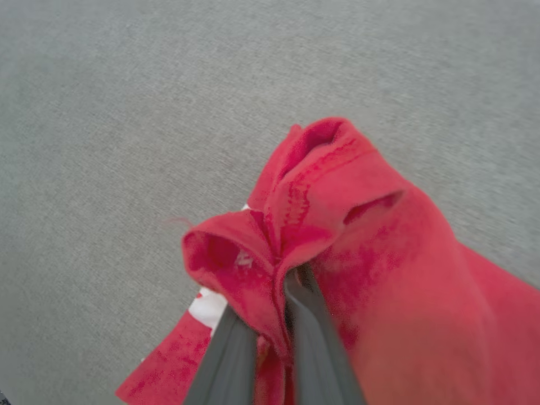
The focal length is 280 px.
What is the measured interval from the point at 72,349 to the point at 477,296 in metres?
0.240

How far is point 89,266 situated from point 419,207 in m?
0.206

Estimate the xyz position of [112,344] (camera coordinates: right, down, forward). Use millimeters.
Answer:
(-97, 88, 168)

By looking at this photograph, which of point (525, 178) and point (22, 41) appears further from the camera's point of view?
point (22, 41)

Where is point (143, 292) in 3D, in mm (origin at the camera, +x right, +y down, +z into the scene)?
(-77, 55, 169)

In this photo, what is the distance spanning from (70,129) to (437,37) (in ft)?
0.928

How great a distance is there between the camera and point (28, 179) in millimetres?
208

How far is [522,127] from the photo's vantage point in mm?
167

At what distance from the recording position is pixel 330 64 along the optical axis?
195 millimetres

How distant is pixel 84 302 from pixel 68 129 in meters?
0.131

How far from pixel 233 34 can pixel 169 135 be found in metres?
0.098

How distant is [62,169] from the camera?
0.664ft

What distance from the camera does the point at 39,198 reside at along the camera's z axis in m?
0.201

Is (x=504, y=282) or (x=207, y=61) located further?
(x=207, y=61)

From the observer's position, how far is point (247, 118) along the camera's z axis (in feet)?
0.618

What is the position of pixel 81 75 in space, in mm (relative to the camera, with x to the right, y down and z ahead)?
(-157, -106, 226)

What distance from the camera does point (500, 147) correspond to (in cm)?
16.4

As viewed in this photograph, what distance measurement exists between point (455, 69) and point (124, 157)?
236 mm

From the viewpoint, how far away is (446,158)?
6.46 inches

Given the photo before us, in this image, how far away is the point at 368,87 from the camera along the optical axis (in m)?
0.185
